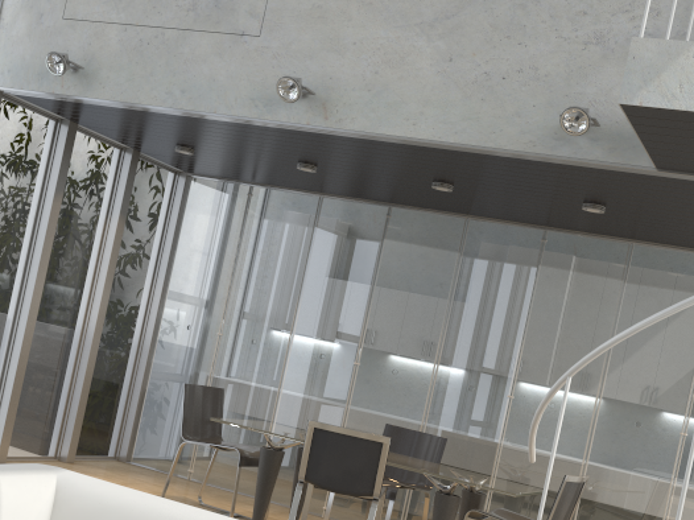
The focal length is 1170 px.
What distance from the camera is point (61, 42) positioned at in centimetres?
801

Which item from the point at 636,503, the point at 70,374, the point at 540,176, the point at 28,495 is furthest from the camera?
the point at 70,374

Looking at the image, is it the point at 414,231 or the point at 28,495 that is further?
the point at 414,231

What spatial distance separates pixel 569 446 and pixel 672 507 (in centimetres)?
88

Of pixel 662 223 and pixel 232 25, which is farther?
pixel 662 223

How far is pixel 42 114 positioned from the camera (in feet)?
29.1

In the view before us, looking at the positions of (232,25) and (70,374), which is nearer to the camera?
(232,25)

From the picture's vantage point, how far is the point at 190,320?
1046 centimetres

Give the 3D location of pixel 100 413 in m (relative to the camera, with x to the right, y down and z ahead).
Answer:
(-2.18, 1.36, 10.20)

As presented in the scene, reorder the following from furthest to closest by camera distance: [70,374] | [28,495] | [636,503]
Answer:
[70,374]
[636,503]
[28,495]

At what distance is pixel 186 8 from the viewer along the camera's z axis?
25.2ft

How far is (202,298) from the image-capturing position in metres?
10.4

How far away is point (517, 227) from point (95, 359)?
3.67 meters

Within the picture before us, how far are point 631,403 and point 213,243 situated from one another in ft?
12.8

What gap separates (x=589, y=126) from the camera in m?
6.37

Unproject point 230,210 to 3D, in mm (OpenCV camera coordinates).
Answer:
(-1044, -439, 10462)

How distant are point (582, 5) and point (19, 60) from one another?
385cm

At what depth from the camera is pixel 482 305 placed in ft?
31.1

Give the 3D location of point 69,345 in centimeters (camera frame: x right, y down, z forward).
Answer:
(-231, 71, 962)

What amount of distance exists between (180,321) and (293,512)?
11.4ft

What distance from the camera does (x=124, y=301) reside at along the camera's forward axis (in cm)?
1028

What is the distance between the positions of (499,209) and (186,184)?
125 inches

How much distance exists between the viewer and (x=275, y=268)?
1023 cm
